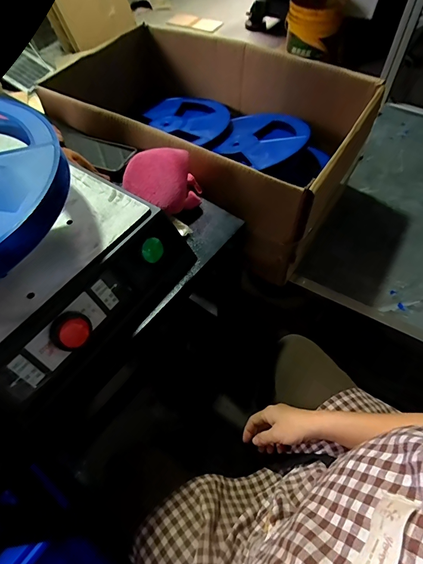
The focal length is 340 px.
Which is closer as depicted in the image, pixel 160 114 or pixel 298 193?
pixel 298 193

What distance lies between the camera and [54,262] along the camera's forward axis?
1.318 ft

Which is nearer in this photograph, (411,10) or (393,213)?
(393,213)

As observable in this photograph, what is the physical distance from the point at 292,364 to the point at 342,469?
1.186 ft

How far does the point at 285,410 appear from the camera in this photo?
1.760 ft

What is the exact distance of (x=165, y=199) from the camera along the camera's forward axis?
1.691 feet

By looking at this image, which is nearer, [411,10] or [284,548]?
[284,548]

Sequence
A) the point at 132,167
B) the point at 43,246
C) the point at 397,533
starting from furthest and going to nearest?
the point at 132,167 → the point at 43,246 → the point at 397,533

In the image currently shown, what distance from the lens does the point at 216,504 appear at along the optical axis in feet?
1.61

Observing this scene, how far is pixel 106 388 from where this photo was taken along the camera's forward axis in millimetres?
1020

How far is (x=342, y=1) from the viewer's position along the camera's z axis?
207.0 centimetres

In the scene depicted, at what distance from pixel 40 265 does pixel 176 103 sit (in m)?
0.75

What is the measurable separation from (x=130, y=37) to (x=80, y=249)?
75.3 cm

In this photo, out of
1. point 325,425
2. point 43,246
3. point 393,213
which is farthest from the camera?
point 393,213

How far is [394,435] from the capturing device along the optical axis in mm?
282

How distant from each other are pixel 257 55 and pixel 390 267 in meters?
0.57

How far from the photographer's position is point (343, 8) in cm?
211.6

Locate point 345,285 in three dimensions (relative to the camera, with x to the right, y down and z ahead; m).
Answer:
(0.291, 0.007, 0.741)

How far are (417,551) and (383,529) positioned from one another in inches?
0.93

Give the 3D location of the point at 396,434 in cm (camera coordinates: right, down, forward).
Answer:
(15.2, 12.5, 28.0)

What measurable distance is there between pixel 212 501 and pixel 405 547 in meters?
0.34

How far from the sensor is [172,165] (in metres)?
0.51

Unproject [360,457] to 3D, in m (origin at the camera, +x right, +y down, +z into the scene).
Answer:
(0.127, 0.150, 0.290)
